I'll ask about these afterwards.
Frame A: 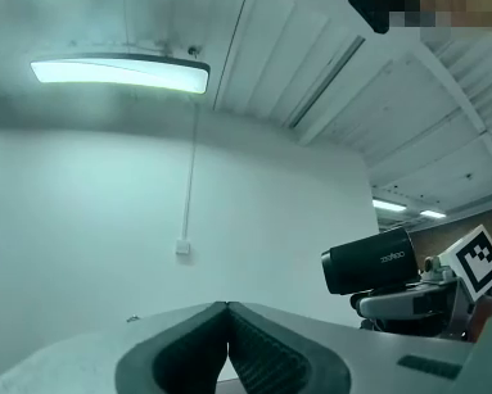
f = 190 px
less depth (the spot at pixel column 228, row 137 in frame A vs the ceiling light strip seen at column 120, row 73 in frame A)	the ceiling light strip seen at column 120, row 73 in frame A
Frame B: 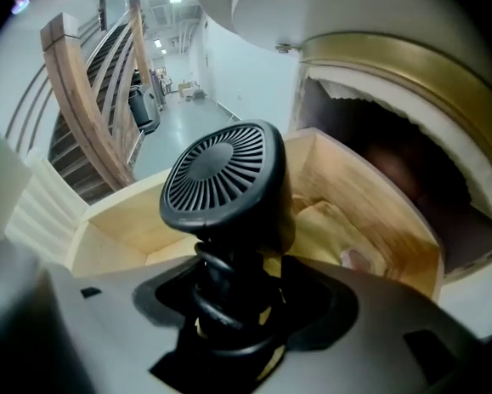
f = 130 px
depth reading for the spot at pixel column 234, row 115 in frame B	6 ft
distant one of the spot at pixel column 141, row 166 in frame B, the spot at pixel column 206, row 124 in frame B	the spot at pixel column 206, row 124 in frame B
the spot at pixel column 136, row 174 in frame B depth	3 ft
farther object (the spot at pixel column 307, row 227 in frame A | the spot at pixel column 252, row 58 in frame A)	the spot at pixel column 307, row 227 in frame A
